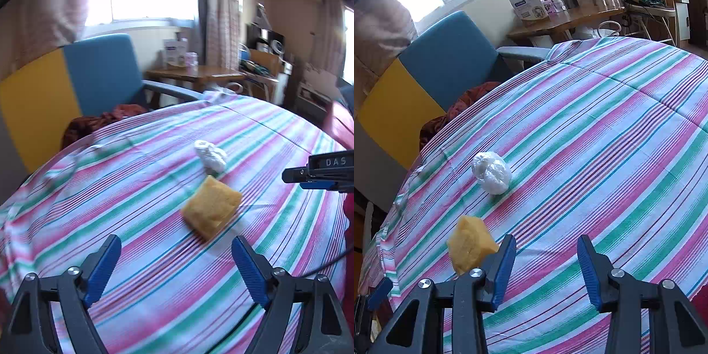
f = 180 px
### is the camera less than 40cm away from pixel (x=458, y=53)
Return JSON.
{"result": false}

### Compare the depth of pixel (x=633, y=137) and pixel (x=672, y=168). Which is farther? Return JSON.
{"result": "pixel (x=633, y=137)"}

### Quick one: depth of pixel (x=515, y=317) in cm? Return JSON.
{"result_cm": 14.6}

